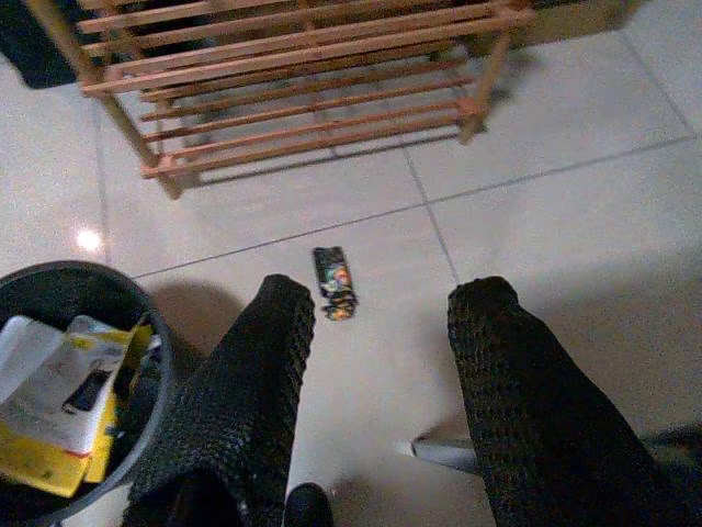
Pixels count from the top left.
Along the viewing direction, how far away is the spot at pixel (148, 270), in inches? around 29.9 in
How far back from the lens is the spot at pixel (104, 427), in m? around 0.473 m
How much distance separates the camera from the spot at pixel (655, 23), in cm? around 95.0 cm
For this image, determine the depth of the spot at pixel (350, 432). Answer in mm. around 669 mm
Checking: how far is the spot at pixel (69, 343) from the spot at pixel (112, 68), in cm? around 34.3 cm
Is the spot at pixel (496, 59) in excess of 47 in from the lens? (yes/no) no
